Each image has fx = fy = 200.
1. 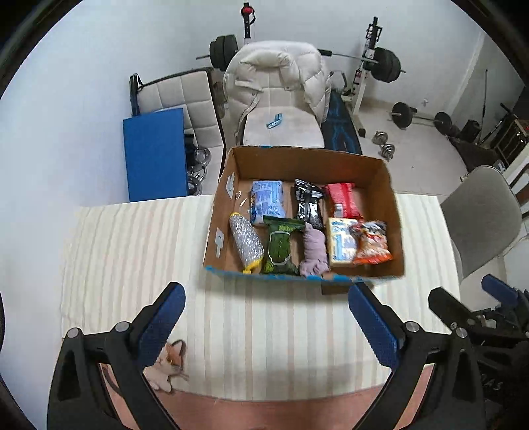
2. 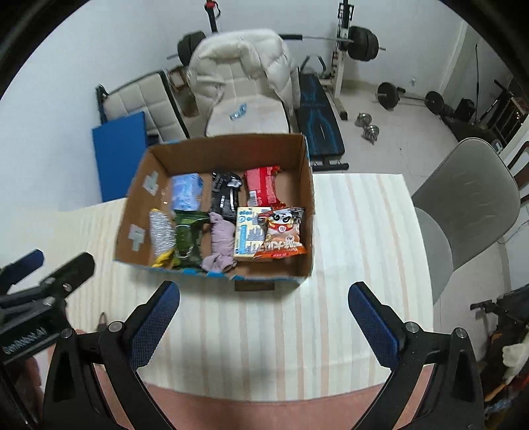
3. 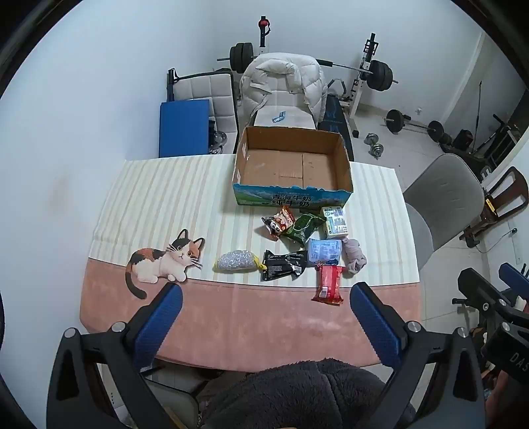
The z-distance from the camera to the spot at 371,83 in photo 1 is 151 centimeters.
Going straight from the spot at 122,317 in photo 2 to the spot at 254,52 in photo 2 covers 120 centimeters.
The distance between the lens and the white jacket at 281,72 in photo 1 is 90 centimeters.
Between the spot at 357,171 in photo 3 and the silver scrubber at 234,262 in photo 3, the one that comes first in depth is the silver scrubber at 234,262 in photo 3.
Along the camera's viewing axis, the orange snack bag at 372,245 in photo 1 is 33 centimeters out.
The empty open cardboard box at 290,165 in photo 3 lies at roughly 69 centimeters from the camera.
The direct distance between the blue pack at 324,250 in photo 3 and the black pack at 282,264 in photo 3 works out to 12 centimeters.
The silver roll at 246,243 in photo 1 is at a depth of 38 centimeters.
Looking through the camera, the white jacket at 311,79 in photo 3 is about 110 centimeters away.
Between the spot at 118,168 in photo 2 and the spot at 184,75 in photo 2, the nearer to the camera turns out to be the spot at 118,168 in photo 2.
